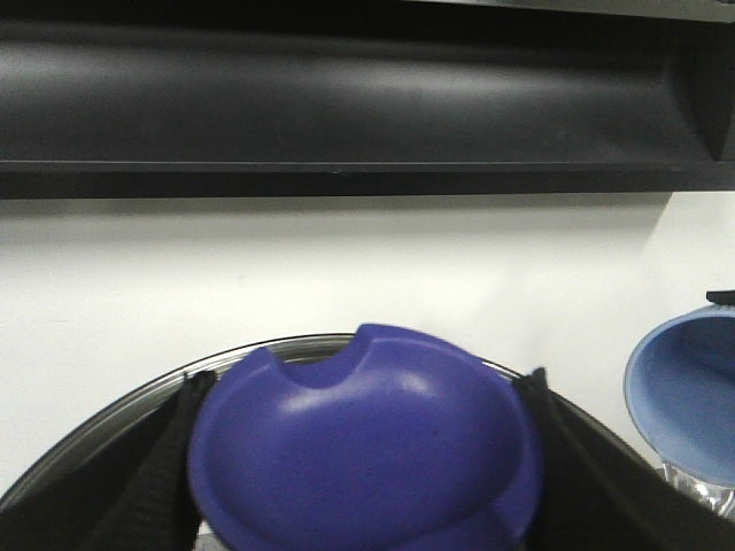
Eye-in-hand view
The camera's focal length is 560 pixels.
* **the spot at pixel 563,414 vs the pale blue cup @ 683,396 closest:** spot at pixel 563,414
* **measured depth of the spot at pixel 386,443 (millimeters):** 96
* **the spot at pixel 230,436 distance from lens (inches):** 4
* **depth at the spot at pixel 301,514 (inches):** 3
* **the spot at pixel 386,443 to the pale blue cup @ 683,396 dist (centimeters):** 25
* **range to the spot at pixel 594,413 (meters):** 0.54
